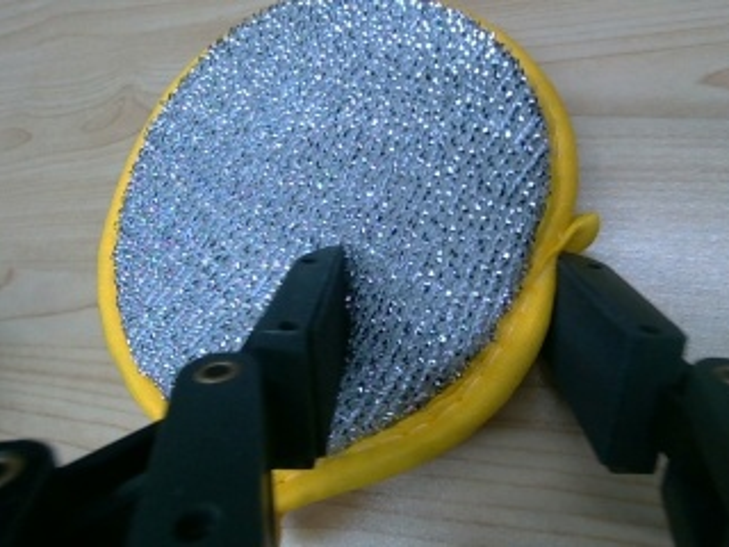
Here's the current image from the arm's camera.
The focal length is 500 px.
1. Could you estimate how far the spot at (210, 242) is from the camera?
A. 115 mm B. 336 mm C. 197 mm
A.
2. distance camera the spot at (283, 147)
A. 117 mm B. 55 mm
A.
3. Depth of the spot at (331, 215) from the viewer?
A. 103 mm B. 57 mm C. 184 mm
A.
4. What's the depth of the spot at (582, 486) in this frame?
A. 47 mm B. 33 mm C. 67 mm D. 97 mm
D.
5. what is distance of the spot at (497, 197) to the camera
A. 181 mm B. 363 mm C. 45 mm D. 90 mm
D.
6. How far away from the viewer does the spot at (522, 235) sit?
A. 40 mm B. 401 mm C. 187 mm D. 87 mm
D.
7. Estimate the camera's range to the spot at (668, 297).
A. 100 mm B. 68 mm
A.
